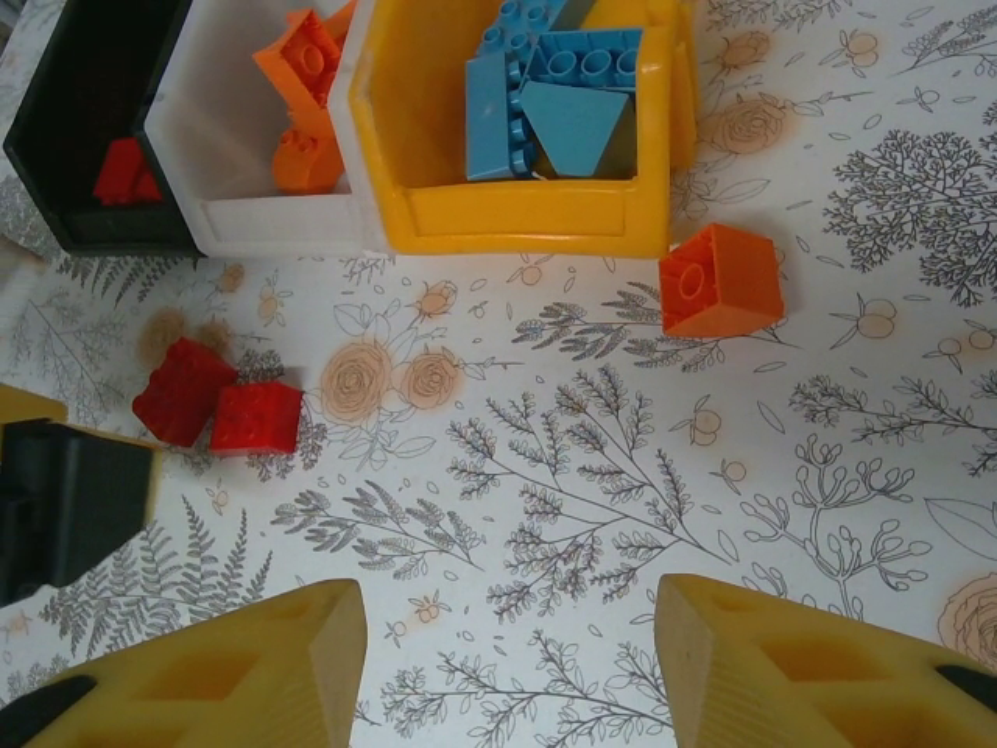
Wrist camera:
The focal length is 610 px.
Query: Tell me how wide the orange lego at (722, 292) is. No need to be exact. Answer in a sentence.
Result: I'd put it at 42 mm.
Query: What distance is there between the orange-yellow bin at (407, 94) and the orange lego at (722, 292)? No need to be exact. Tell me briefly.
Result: Somewhere around 151 mm.
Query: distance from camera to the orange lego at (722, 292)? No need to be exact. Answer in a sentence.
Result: The camera is 203 mm from the orange lego at (722, 292).
